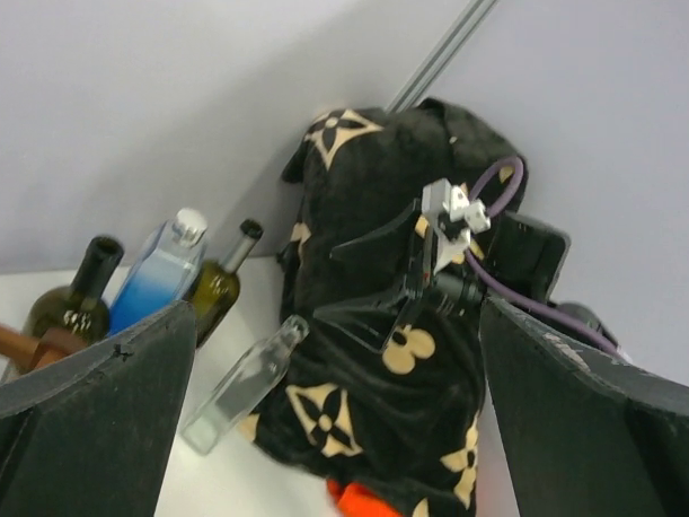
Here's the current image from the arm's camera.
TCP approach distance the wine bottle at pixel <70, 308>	168mm
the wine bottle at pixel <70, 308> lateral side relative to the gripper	left
